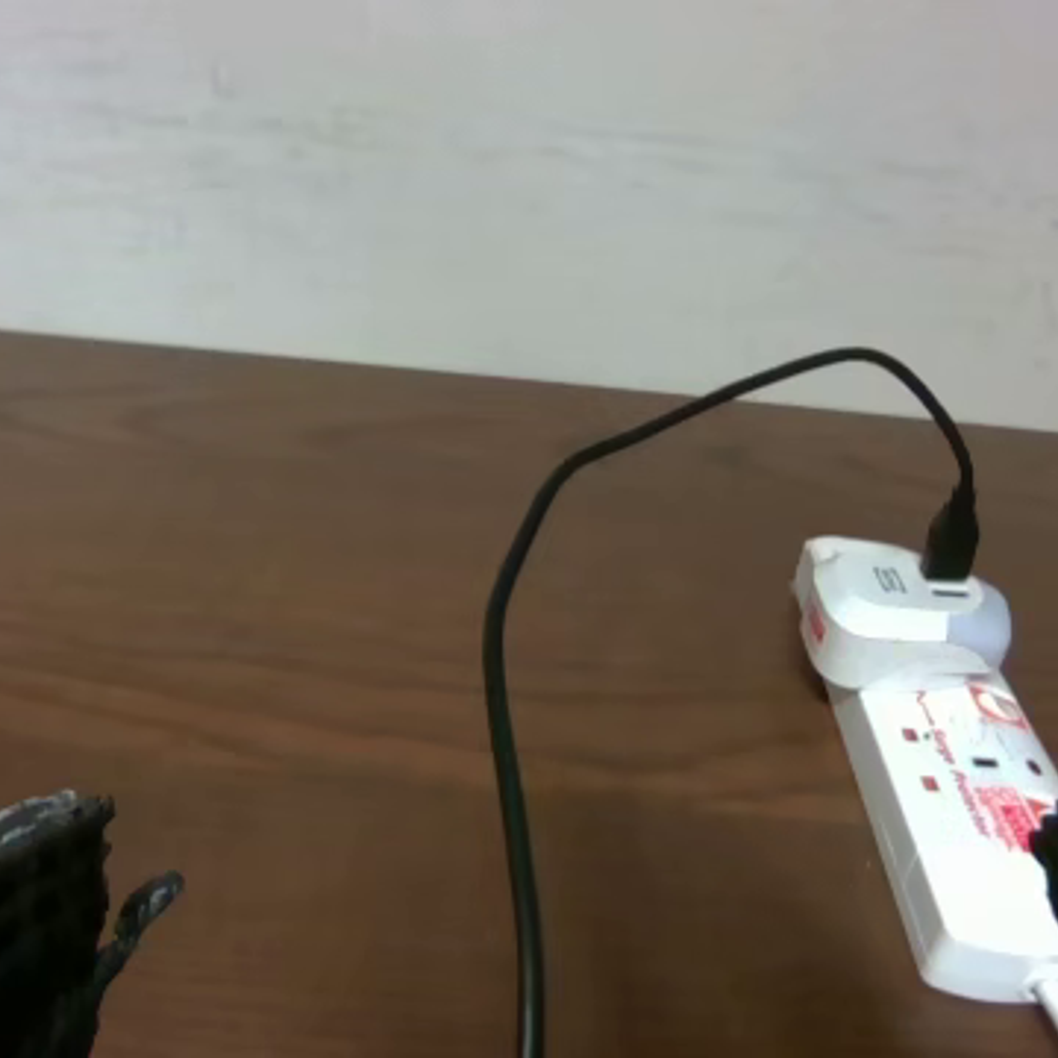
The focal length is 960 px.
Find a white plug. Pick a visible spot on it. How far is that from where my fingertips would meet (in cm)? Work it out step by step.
Where the fingertips would meet: at (553, 874), depth ≈ 9.5 cm
White plug: at (906, 636), depth ≈ 33.9 cm
Ahead = object depth - fingertip depth = 33.9 - 9.5 = 24.4 cm
Right of the fingertips ≈ 12.5 cm
Down from the fingertips ≈ 0.5 cm
Straight-line distance = √(ahead² + right² + down²) = √(24.4² + 12.5² + 0.5²) = 27.4 cm
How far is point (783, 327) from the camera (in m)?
0.603
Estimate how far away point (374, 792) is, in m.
0.315
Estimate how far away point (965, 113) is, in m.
0.536
